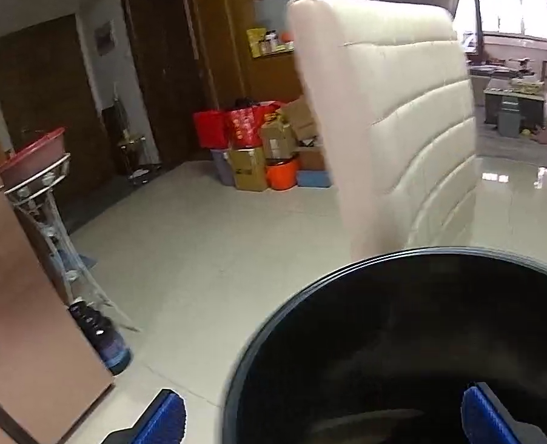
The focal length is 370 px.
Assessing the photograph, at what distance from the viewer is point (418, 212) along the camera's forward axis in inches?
15.19

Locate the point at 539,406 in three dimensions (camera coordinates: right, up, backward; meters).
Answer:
(0.177, -0.118, -0.179)

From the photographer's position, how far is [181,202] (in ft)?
8.869

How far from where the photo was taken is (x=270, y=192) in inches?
97.72

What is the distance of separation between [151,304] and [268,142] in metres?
1.251

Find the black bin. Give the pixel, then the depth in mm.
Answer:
(445, 300), 224 mm

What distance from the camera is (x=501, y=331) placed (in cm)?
20.4

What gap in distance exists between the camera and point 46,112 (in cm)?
307.0

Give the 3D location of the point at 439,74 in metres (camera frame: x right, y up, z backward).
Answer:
(0.210, 0.206, -0.435)

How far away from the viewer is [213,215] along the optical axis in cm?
235.6

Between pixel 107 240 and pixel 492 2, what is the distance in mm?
5810

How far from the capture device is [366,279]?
226 mm

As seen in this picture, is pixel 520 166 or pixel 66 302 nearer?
pixel 66 302

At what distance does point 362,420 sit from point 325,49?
28.2 centimetres

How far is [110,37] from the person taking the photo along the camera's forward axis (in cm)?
310.4

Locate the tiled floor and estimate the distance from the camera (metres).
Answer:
[202, 250], 1.977 metres

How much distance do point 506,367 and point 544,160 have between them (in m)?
2.791

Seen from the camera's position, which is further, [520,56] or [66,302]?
[520,56]

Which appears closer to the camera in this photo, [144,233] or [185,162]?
[144,233]
